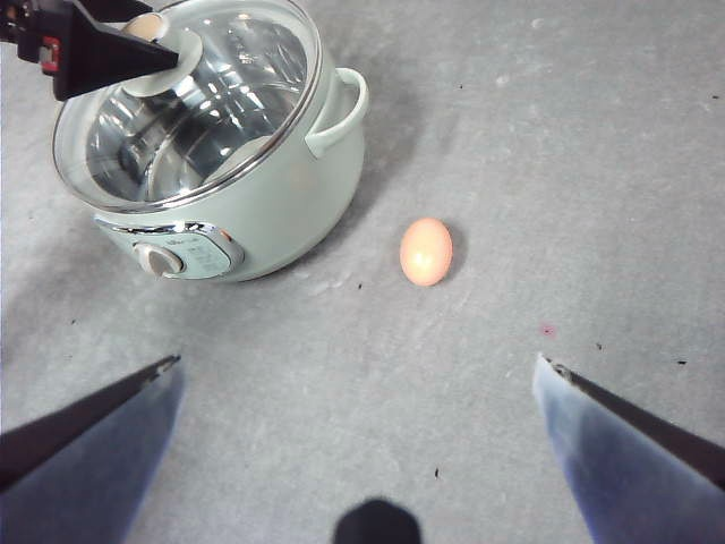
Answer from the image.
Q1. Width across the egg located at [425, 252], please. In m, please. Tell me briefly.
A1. roughly 0.043 m

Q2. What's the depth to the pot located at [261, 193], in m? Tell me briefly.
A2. 0.375 m, roughly.

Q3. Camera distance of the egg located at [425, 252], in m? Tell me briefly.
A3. The egg located at [425, 252] sits about 0.401 m away.

